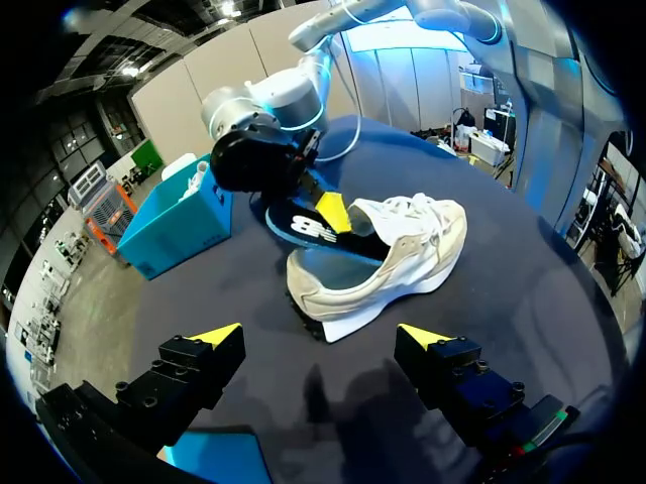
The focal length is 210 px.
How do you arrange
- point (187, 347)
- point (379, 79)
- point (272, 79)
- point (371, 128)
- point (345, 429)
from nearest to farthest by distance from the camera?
point (187, 347), point (345, 429), point (272, 79), point (371, 128), point (379, 79)

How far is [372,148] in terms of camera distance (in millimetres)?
602

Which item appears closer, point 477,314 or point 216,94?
point 477,314

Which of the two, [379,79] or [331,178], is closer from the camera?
[331,178]

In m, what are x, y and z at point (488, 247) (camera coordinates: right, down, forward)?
(0.278, 0.001, 0.276)

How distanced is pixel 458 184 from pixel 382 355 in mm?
404

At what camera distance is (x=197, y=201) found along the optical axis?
38.2cm

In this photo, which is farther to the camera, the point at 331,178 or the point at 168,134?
the point at 168,134

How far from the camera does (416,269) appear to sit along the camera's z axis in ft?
0.75

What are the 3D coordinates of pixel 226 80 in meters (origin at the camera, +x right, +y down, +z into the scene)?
(-0.980, -1.738, 1.545)

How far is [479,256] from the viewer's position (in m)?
0.27

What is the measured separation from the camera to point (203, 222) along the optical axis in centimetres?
42.0

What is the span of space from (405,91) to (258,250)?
2502mm

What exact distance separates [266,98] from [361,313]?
33.8 centimetres

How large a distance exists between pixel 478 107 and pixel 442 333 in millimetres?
3070

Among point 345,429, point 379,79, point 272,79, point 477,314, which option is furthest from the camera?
point 379,79

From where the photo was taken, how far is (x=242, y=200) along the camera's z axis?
0.58 m

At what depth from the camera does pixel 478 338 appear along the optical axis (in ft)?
0.65

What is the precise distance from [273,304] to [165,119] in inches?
104.96

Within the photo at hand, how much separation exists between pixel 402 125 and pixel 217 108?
2.50 m

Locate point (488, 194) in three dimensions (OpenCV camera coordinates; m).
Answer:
(0.368, -0.117, 0.353)

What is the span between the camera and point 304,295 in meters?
0.21

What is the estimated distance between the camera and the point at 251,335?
0.29 metres
